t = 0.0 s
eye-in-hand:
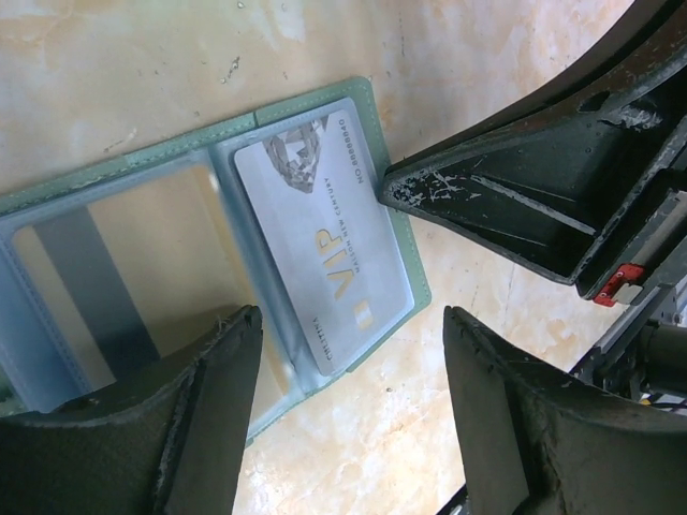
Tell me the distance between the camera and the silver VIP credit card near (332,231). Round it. 17cm
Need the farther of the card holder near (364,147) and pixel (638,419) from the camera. the card holder near (364,147)
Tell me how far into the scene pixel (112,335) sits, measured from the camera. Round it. 13cm
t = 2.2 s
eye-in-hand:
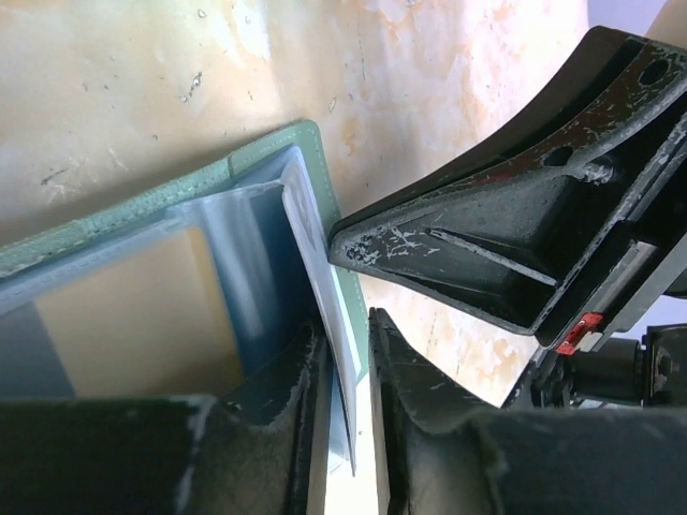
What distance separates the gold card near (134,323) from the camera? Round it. 11cm
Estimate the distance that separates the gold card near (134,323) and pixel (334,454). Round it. 10cm
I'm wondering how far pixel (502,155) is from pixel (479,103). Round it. 15cm
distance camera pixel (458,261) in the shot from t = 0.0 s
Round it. 24cm
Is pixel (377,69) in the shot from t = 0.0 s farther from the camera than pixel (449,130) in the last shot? no
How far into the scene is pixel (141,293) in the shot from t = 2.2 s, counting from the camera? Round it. 11cm
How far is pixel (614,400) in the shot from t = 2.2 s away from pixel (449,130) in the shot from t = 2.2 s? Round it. 31cm
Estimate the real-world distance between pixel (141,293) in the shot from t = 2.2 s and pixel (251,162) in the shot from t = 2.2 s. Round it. 5cm
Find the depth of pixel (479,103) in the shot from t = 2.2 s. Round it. 29cm
